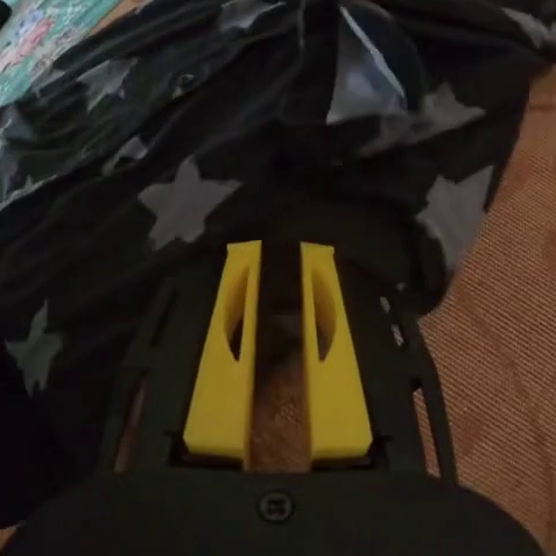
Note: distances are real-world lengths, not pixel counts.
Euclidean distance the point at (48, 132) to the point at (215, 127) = 28.1 cm
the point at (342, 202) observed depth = 25.1 cm
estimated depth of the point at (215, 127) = 29.9 cm
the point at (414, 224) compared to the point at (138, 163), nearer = the point at (414, 224)
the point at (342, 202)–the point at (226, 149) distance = 12.1 cm
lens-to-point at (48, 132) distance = 36.9 cm
